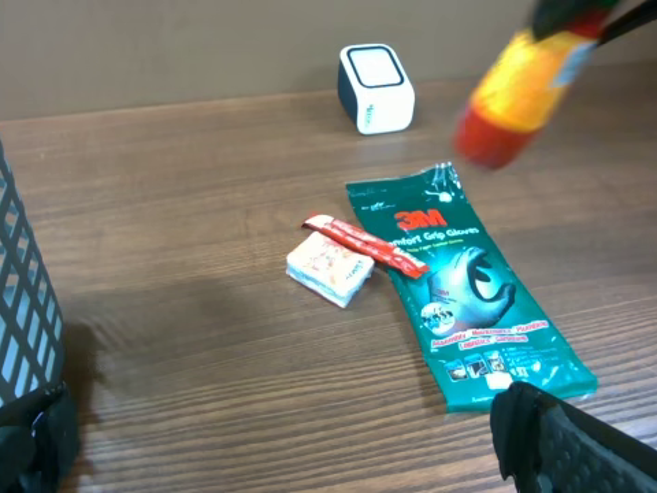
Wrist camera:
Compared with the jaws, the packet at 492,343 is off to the right.
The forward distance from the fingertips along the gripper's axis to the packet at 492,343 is 0.244 meters.
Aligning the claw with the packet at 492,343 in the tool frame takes 0.177 meters right and 0.175 meters down.
